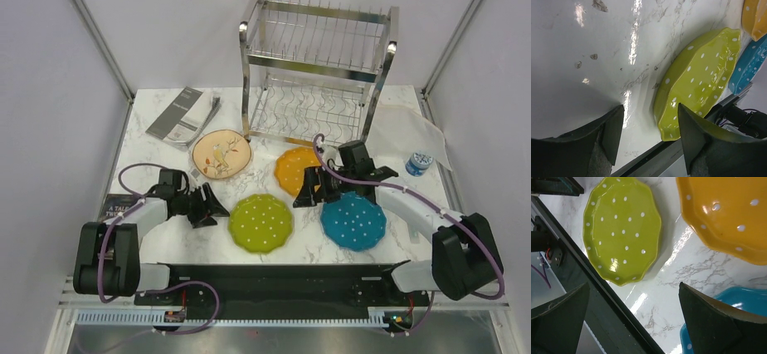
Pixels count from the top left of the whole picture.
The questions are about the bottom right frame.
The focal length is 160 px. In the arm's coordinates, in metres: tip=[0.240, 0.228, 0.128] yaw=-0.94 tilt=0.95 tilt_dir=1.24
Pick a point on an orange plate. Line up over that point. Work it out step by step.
Orange plate: at (726, 207)
Where the gripper would land: (683, 270)
Error right in the image ≈ 0.057 m
Error up in the image ≈ 0.081 m
Image right, in the arm's axes = (cos(yaw), sin(yaw)) = (cos(-0.94), sin(-0.94)) = (0.590, -0.808)
Image up, in the arm's axes = (-sin(yaw), cos(yaw)) = (0.808, 0.590)
Move = error right · image right + error up · image up = 0.057 · (0.590, -0.808) + 0.081 · (0.808, 0.590) = (0.099, 0.002) m
New position = tip + move = (0.240, 0.228) + (0.099, 0.002) = (0.339, 0.230) m
Distance to move = √(0.099² + 0.002²) = 0.099 m
Already lined up (within 0.02 m)? 0.099 ≥ 0.02, so no
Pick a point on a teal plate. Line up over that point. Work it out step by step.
Teal plate: at (750, 297)
Where the gripper would land: (683, 270)
Error right in the image ≈ 0.088 m
Error up in the image ≈ -0.021 m
Image right, in the arm's axes = (cos(yaw), sin(yaw)) = (cos(-0.94), sin(-0.94)) = (0.590, -0.808)
Image up, in the arm's axes = (-sin(yaw), cos(yaw)) = (0.808, 0.590)
Move = error right · image right + error up · image up = 0.088 · (0.590, -0.808) + (-0.021) · (0.808, 0.590) = (0.035, -0.083) m
New position = tip + move = (0.240, 0.228) + (0.035, -0.083) = (0.275, 0.145) m
Distance to move = √(0.035² + (-0.083)²) = 0.090 m
Already lined up (within 0.02 m)? 0.090 ≥ 0.02, so no
